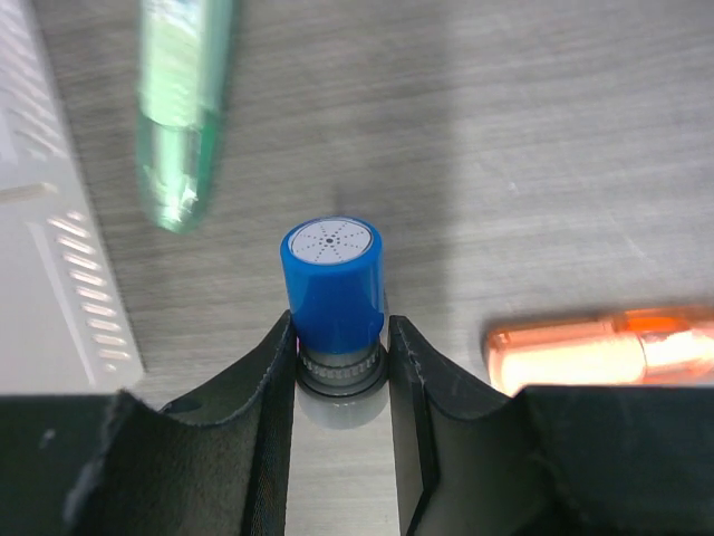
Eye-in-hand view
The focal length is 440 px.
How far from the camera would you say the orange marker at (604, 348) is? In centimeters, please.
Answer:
14.2 centimeters.
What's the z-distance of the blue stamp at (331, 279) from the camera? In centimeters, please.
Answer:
11.2 centimeters.
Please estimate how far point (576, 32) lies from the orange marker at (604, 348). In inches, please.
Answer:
3.9 inches.
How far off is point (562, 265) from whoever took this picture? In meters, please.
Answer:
0.149 meters.
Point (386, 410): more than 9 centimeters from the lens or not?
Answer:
Yes.
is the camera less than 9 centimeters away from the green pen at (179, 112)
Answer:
No.
